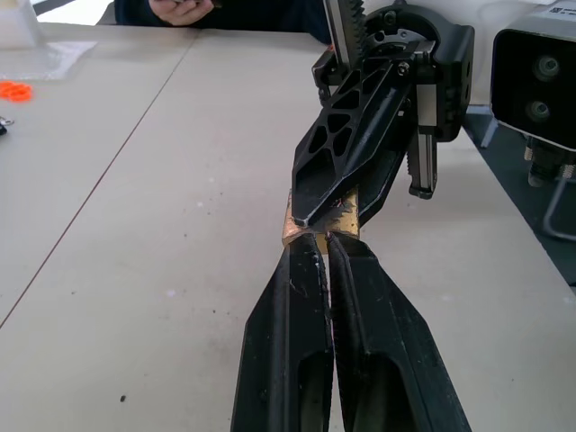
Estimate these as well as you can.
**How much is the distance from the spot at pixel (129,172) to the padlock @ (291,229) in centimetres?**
27.9

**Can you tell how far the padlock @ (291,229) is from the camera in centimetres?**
10.6

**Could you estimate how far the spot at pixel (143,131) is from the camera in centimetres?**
38.9

